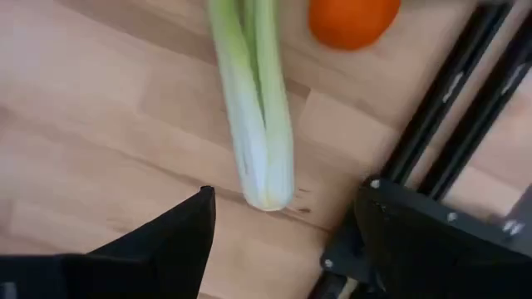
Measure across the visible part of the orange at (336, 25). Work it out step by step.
Physical size ≈ 6.5 cm
Opposite edges: (308, 25), (390, 25)
Size in the image = 390 - 308 = 82 px
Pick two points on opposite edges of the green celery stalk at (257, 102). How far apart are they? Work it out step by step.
Physical size ≈ 5.7 cm
Opposite edges: (226, 107), (286, 99)
Size in the image = sqrt((286 - 226)^2 + (107 - 99)^2) = 61 px
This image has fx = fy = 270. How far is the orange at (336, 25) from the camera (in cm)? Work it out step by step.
Depth = focal length * physical size / size in the image = 270 * 6.5 / 82 = 21.4 cm
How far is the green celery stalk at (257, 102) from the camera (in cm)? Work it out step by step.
Depth = focal length * physical size / size in the image = 270 * 5.7 / 61 = 25.2 cm
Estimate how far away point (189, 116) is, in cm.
27.4
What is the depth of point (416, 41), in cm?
27.4
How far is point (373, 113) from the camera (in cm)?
29.0
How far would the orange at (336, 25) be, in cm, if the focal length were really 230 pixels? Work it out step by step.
Depth = focal length * physical size / size in the image = 230 * 6.5 / 82 = 18.2 cm
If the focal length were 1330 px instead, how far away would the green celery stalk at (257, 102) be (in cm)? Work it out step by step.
Depth = focal length * physical size / size in the image = 1330 * 5.7 / 61 = 124.3 cm
